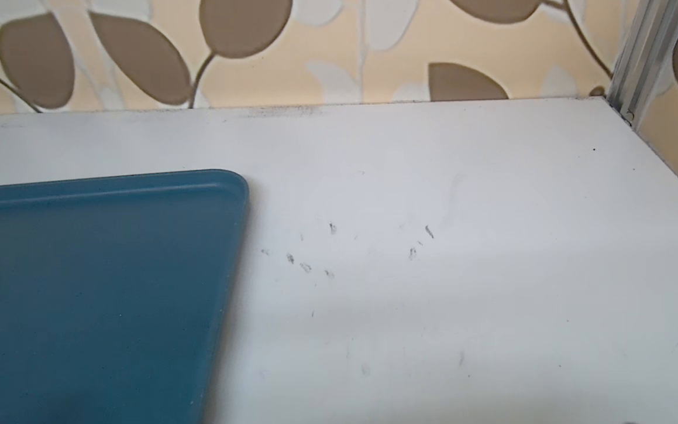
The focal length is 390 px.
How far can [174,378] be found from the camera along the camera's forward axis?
21.8cm

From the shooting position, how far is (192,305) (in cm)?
25.4

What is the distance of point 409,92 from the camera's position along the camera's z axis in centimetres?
47.7

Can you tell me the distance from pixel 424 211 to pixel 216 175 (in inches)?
6.71

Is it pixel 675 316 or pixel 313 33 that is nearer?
pixel 675 316

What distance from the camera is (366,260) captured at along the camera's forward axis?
27.1 centimetres

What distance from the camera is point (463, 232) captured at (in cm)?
28.1

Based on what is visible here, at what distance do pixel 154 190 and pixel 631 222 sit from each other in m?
0.37

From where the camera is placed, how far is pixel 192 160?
39.7 centimetres

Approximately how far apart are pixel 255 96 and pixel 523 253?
1.148ft

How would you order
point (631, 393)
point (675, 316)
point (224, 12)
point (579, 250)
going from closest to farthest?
point (631, 393) → point (675, 316) → point (579, 250) → point (224, 12)

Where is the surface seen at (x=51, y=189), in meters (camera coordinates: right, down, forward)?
(-0.216, -0.015, 0.351)

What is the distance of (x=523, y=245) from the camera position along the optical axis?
0.26 meters

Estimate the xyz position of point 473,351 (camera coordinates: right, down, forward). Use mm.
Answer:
(77, 73, 209)

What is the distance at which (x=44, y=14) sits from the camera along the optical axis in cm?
44.0

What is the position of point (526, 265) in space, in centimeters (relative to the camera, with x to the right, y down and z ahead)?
(12.9, 3.4, 24.9)

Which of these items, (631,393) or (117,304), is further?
(117,304)

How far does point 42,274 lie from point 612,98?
0.54 meters

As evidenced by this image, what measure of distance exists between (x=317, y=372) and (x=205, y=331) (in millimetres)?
70

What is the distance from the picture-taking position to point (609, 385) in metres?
0.18

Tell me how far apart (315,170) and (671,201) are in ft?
0.99

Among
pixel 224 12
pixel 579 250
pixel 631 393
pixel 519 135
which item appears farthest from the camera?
pixel 224 12

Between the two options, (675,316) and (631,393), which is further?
(675,316)
